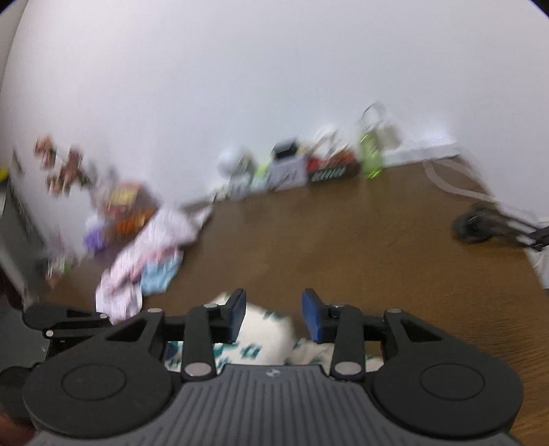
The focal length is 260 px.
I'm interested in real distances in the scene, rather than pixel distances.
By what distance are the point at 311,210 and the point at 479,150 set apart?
1.426 ft

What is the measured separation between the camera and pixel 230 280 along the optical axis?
1.255ft

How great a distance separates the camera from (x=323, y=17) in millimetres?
396

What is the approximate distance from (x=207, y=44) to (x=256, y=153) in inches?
13.49

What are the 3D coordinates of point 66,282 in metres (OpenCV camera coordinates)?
(-0.835, 0.196, 0.730)

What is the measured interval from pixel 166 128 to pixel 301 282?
680 millimetres

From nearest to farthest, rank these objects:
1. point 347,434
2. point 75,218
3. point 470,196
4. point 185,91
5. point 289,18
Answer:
point 347,434, point 470,196, point 289,18, point 185,91, point 75,218

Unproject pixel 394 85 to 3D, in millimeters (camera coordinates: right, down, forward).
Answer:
(253, -318, 439)

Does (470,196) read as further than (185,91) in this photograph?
No

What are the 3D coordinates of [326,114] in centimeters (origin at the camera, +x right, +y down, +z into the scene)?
(11.3, -27.7, 53.9)

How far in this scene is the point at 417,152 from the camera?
462mm

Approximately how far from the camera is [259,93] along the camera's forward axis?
22.13 inches

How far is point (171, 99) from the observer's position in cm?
64.5

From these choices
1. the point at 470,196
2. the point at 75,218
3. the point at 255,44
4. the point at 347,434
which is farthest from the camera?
the point at 75,218

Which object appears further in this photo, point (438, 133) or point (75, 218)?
point (75, 218)

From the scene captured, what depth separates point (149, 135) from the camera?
74.9cm

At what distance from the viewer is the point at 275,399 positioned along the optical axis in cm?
4.7

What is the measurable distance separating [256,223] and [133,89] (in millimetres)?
665

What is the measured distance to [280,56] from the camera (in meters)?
0.487

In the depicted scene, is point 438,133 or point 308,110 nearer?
point 438,133

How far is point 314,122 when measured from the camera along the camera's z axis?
563 millimetres

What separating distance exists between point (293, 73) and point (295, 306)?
1.652 ft

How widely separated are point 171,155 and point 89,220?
48.6 cm
